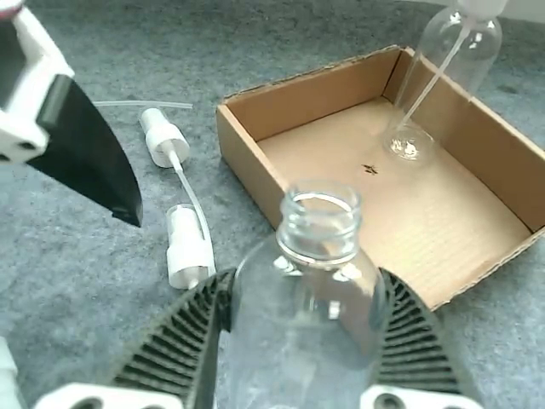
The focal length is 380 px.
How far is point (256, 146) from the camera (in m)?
0.209
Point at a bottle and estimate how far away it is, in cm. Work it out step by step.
Location: (309, 296)
Edge pixels: (233, 295), (384, 295)
Size in pixels = 384 - 233 = 151 px
Real size ≈ 4.5 cm
Depth = focal length * real size / size in pixels = 380 * 4.5 / 151 = 11.3 cm
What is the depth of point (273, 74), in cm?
32.2
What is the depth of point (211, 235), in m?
0.222
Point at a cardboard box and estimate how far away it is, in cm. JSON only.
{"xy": [449, 221], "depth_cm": 24.4}
